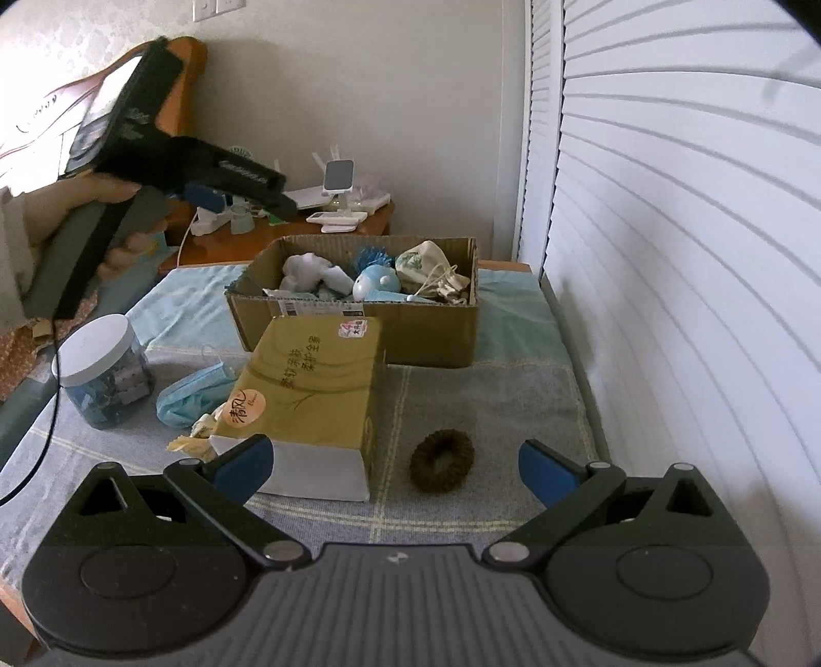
Prompt: If the only one of the cream drawstring pouch and the dark brown scrunchie left unmoved is the one nearest the lens, is the dark brown scrunchie left unmoved?
Response: yes

Prompt: Suppose the cream drawstring pouch and the white lid switched positions. On which side of the white lid would the cream drawstring pouch then be, right or left?
Response: left

Prompt: Is a leftward sweep from the image centre the one that risks meeting the white lid?
Response: yes

Prompt: Sorting items by how far they are from the camera, closest first, does the tissue pack come after the cream drawstring pouch?
Response: no

Prompt: If an outpainting tool extended the scene outward past the blue face mask, away from the cream drawstring pouch, which border would grow, right or left?
Response: left

Prompt: Suppose someone insists the tissue pack is not farther from the camera than the blue plush toy. Are they wrong or right?
Response: right

